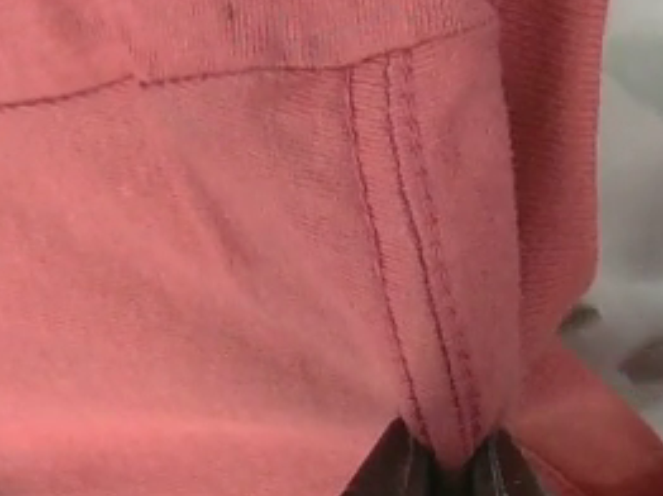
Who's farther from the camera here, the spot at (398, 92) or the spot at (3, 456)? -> the spot at (3, 456)
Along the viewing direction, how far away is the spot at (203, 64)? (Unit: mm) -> 137 millimetres
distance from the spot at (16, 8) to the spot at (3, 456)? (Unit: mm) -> 86 millimetres
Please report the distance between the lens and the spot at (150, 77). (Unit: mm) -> 141 millimetres
